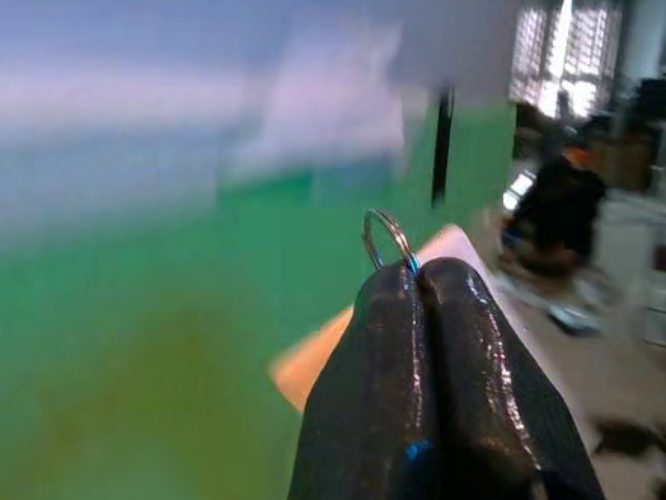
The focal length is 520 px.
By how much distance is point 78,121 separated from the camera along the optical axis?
0.115 metres

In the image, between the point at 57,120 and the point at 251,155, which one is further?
the point at 251,155

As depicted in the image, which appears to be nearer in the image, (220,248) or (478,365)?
(478,365)

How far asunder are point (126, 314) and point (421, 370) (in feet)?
0.315

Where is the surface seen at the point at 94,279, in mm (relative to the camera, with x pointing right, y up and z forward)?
(-57, -7, 127)

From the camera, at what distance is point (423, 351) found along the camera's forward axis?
69 mm

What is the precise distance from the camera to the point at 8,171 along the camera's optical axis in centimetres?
10.6

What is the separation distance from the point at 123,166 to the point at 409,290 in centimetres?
8.1

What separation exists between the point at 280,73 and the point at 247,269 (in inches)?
2.51

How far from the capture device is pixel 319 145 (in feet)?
0.613

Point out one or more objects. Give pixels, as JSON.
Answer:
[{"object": "thin metal key ring", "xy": [387, 236]}]

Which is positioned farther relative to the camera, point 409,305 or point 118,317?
point 118,317

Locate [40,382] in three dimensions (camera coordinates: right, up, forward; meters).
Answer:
(-0.066, -0.030, 0.122)

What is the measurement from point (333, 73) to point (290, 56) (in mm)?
24

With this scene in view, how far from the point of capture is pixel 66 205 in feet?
0.385

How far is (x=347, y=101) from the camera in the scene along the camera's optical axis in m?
0.195

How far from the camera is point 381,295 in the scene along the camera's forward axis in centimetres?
7.8

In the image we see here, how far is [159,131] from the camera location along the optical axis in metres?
0.132
